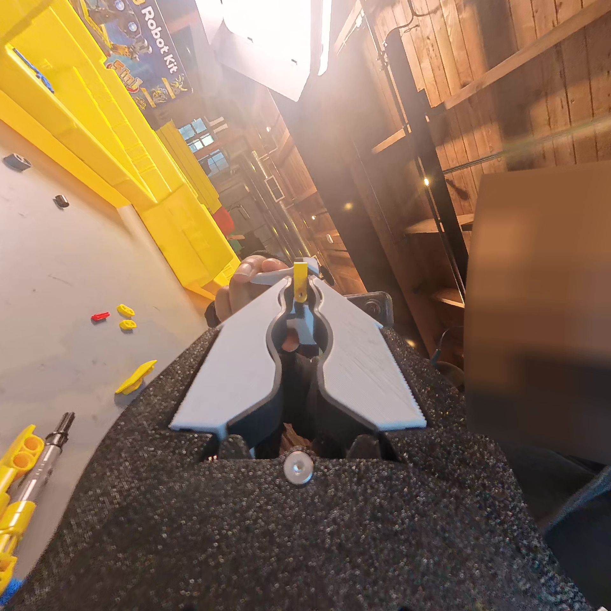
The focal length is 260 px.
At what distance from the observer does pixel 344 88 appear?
10.917 ft

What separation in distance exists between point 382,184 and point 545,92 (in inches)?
77.60

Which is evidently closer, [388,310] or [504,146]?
[388,310]

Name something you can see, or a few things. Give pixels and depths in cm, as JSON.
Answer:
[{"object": "bench", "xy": [66, 264], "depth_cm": 19.4}]

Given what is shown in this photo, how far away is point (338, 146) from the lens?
146.75 inches

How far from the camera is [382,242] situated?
4159 millimetres

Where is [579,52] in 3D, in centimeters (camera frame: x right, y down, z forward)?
(186.6, -172.1, 174.7)

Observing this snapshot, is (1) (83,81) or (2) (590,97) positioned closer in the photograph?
(1) (83,81)

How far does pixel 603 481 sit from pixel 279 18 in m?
0.805

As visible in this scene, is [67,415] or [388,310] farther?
[388,310]

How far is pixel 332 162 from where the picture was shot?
3792mm

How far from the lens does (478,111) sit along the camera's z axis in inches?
96.00

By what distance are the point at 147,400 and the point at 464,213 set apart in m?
3.948

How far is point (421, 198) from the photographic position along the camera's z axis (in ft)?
11.577

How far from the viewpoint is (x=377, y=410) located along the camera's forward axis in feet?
0.221

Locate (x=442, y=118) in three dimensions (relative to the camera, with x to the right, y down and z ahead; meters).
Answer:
(1.464, -1.998, 2.740)

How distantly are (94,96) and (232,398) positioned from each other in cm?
58.3

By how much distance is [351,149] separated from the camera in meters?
3.743
